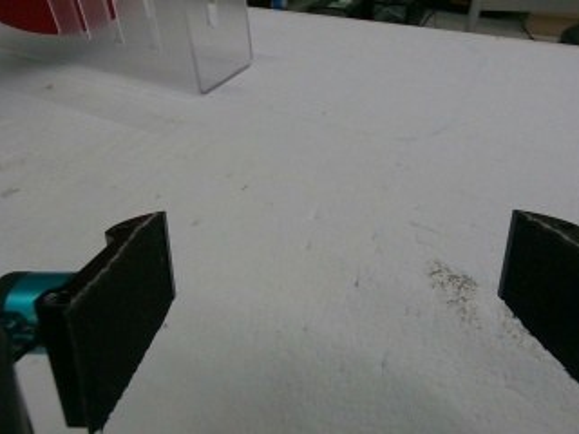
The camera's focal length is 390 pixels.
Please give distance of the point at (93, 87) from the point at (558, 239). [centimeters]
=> That's roughly 32.6 cm.
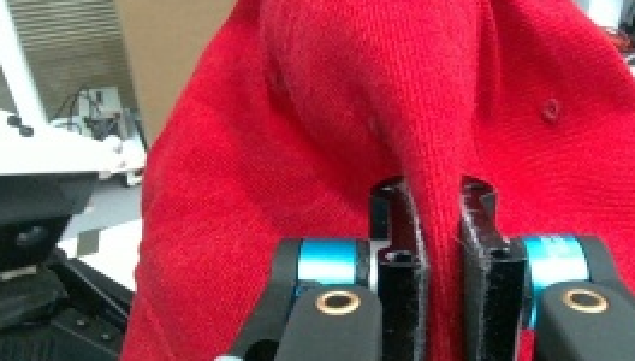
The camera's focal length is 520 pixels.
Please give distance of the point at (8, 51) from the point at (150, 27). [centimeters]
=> That's roughly 90.4 cm.
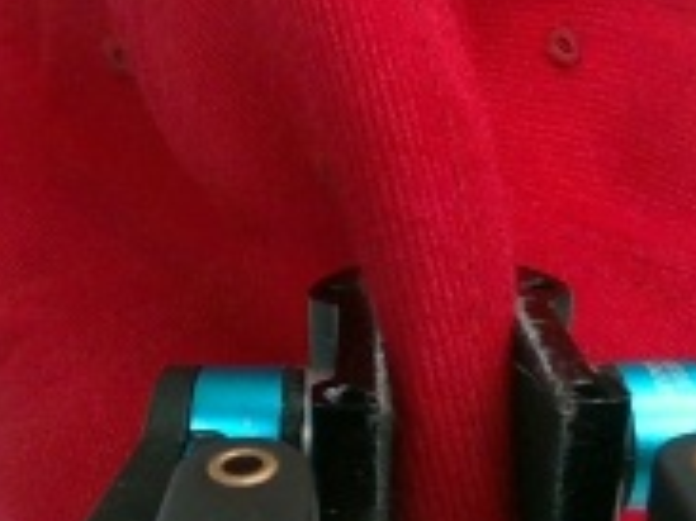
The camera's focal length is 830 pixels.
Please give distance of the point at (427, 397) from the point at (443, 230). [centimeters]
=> That's roughly 1.8 cm.
